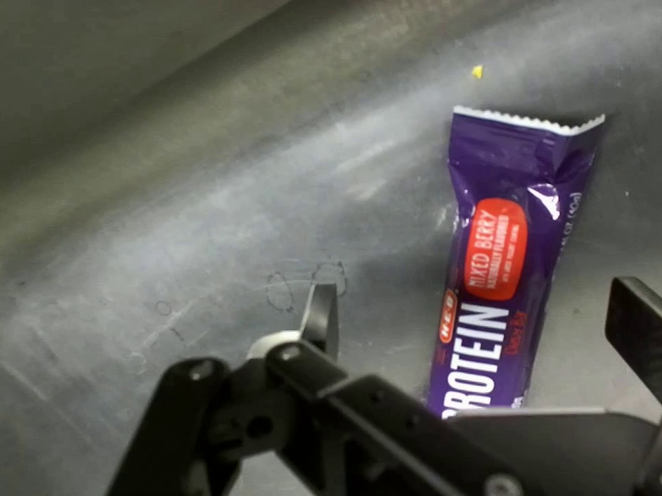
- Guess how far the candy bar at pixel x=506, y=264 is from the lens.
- 16.9 cm
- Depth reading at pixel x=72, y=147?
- 19.6 cm
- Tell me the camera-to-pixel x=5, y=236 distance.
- 21.8 cm
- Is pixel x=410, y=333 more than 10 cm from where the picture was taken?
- Yes
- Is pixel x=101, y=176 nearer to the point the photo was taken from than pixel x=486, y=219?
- No
